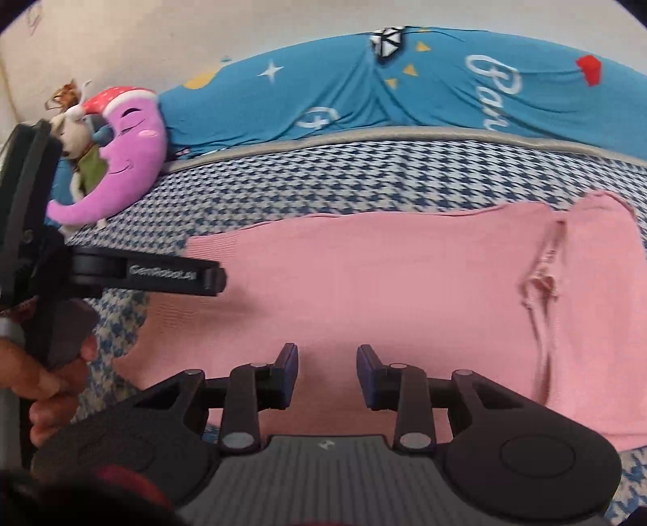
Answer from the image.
[INFO] the pink garment at pixel (384, 283) camera distance: 9 inches
[INFO] which farther the surface at (185, 250) or the surface at (458, 126): the surface at (458, 126)
[INFO] depth difference (the surface at (97, 111) farther than the surface at (468, 126)): 3 inches
